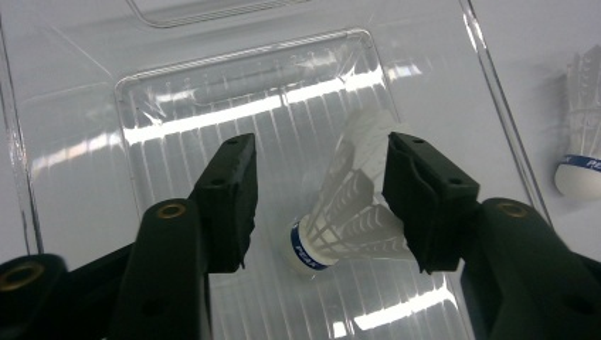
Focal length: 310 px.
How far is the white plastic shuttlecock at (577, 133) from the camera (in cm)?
17.8
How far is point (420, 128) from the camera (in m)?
0.183
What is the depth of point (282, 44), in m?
0.182
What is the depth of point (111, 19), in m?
0.178
